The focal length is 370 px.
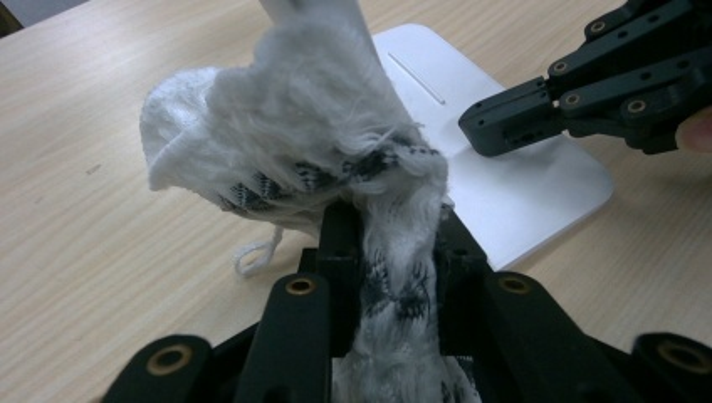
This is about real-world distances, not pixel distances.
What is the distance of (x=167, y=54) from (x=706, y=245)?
1.164ft

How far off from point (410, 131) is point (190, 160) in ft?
0.194

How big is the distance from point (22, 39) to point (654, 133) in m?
0.442

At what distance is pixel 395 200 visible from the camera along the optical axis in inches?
3.28

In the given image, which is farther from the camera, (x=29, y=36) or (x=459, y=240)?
(x=29, y=36)

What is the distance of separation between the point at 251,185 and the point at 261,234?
0.096 meters

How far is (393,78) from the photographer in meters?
0.221

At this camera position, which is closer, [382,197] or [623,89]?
[382,197]

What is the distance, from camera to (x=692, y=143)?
12.3 centimetres

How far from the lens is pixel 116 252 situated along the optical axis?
0.190 meters

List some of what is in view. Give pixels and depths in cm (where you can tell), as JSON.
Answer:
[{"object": "wooden table", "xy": [101, 219], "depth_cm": 20.2}, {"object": "white cloth", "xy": [294, 133], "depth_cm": 8.5}, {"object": "desk lamp", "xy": [314, 14]}]

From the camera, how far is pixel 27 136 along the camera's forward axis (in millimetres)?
242

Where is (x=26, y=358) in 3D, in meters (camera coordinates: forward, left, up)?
(0.164, 0.149, -0.071)

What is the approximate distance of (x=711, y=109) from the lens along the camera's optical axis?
0.119 m

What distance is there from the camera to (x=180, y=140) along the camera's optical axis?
0.097 meters

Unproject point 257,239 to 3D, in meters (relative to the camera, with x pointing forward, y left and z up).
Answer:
(0.187, 0.050, -0.019)

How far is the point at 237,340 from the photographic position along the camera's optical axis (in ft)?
0.226

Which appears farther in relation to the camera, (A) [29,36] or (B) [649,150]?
(A) [29,36]
